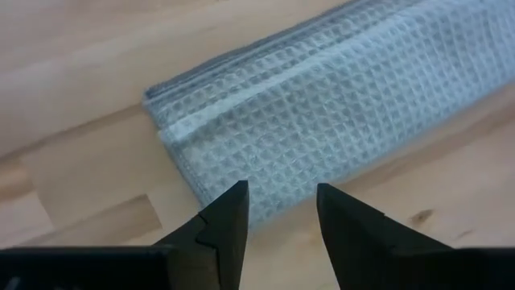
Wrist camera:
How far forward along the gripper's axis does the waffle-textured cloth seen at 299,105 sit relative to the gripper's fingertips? 5.9 cm
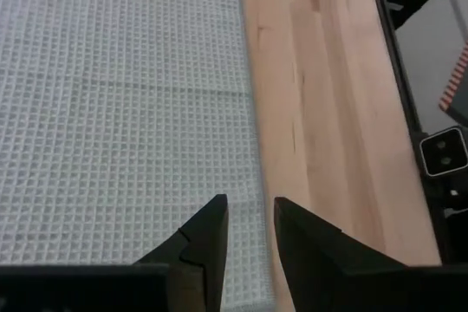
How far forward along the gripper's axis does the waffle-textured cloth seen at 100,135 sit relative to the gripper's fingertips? 13.1 cm
